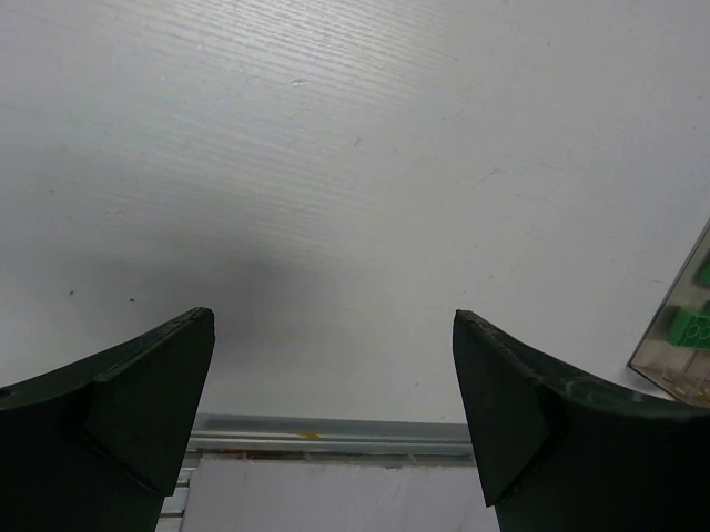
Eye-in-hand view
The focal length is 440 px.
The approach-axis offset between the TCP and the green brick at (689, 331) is 11.7 cm.
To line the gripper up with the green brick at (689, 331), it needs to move 30.4 cm right.
